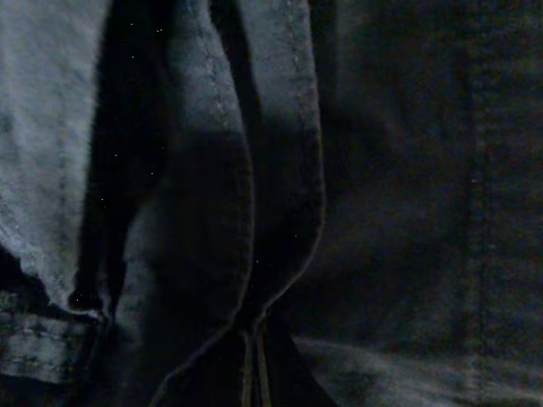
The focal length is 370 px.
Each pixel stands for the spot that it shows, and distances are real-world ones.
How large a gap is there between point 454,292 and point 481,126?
0.134 feet

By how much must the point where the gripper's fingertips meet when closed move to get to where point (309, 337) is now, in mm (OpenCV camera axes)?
(15, 0, 1)

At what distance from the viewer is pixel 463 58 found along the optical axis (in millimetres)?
86

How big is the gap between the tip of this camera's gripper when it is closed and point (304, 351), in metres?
0.015

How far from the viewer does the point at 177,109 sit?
9.0 cm

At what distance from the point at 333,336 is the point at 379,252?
25mm

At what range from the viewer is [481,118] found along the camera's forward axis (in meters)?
0.088

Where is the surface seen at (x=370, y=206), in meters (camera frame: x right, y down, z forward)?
(0.024, 0.001, 0.092)

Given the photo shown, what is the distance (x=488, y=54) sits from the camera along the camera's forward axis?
8.5 centimetres

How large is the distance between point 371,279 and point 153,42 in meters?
0.080

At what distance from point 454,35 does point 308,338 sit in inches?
3.17

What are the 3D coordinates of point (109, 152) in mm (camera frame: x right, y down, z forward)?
(-41, -13, 91)

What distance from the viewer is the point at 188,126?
0.090 meters

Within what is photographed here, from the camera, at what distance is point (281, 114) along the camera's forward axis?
88 millimetres

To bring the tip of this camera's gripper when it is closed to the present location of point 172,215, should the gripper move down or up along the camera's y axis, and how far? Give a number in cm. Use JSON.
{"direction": "up", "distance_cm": 3.1}

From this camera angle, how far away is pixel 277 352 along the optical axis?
0.071 metres

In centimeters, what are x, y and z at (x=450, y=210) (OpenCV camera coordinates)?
(4.4, 0.2, 9.2)

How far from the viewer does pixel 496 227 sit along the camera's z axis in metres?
0.091

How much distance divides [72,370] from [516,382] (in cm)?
11.4

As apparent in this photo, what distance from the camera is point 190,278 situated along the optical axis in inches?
3.74

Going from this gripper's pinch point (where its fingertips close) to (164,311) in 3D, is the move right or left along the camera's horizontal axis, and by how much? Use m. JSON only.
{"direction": "left", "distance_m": 0.023}
